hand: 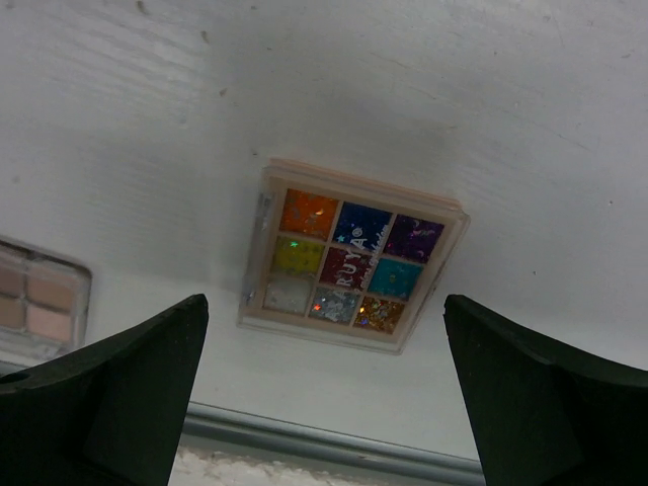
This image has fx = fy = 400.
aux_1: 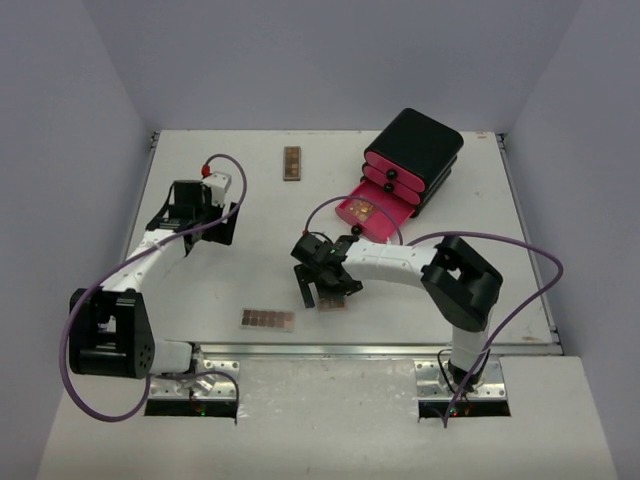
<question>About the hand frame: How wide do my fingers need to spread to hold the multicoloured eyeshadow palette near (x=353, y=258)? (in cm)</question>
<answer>7.2 cm</answer>
